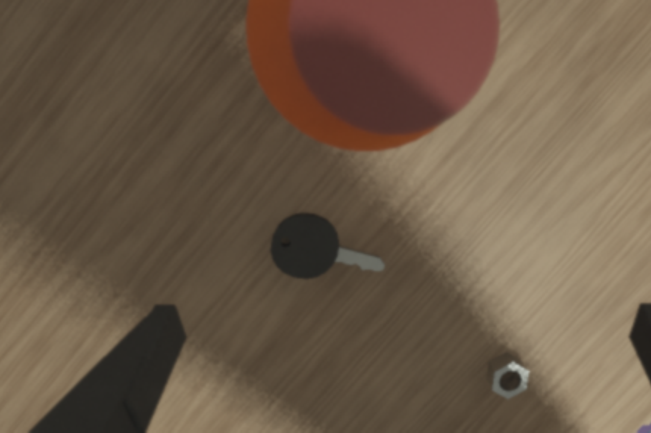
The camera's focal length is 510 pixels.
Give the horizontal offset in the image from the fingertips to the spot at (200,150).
78 millimeters to the left
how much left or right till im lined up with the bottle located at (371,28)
6 millimeters to the left
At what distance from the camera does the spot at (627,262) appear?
234 millimeters
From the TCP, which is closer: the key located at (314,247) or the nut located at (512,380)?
the key
